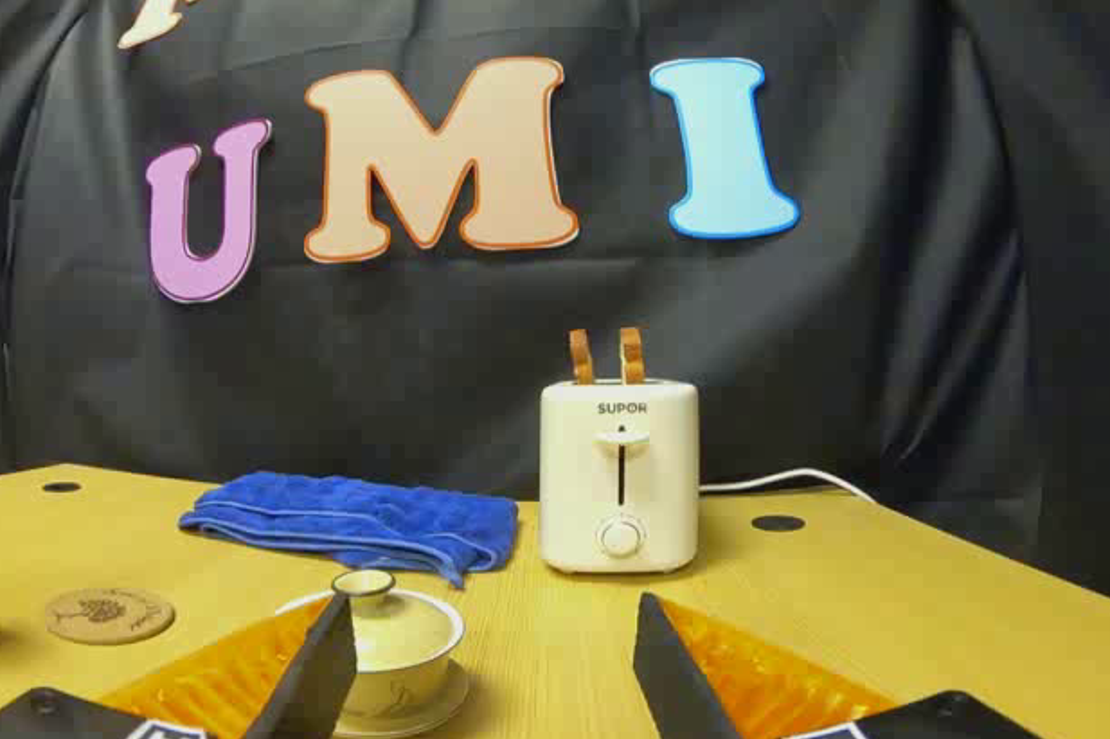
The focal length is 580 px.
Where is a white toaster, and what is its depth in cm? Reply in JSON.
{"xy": [614, 427], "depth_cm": 44.9}
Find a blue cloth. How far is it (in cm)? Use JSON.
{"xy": [412, 529], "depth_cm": 52.7}
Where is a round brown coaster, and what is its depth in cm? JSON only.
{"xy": [101, 615], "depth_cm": 29.3}
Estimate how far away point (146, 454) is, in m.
0.891
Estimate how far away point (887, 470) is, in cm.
66.6
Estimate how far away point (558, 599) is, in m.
0.411
